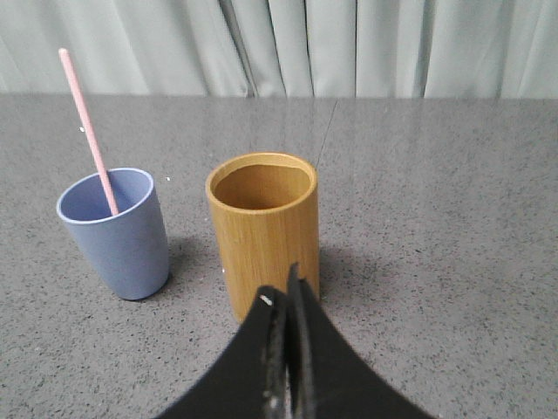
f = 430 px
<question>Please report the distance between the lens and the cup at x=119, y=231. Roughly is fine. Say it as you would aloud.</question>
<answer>Thirty-four centimetres.</answer>
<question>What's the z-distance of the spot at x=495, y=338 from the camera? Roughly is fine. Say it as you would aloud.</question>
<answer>Thirty-four centimetres.</answer>
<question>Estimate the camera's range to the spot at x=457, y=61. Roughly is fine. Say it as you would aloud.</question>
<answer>Sixty-six centimetres.</answer>
